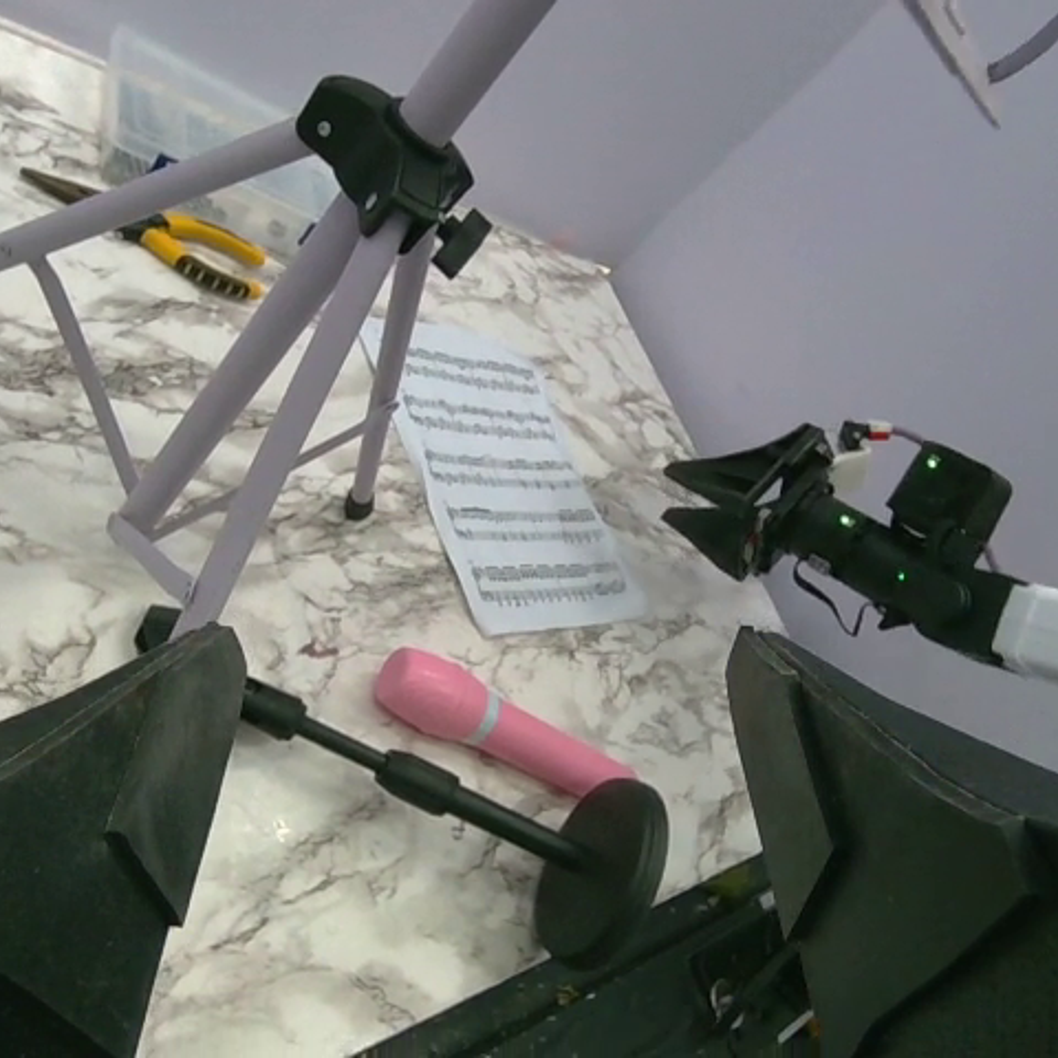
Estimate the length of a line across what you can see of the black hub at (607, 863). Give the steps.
Physical size ≈ 10.5 cm
Edge pixels: (565, 964), (641, 784)
Size in the image = √((641 - 565)² + (964 - 784)²) = 195 px
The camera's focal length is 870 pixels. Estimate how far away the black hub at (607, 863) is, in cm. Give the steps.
Distance = focal length × physical size / size in the image = 870 × 10.5 / 195 = 46.8 cm
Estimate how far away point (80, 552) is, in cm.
44.8
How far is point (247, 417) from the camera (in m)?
0.575
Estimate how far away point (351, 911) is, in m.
0.444
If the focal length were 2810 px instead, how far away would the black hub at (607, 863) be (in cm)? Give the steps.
Distance = focal length × physical size / size in the image = 2810 × 10.5 / 195 = 151.3 cm
